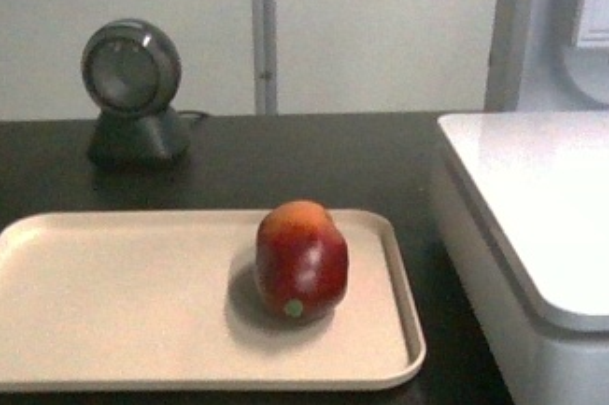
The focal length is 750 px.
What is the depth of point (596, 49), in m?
0.604
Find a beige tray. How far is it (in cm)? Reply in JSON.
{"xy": [99, 321], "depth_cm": 49.0}
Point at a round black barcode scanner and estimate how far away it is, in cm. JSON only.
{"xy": [131, 96], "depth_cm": 71.1}
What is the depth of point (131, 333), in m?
0.475
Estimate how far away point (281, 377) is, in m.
0.422
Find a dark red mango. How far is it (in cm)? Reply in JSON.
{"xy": [301, 262], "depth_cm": 45.7}
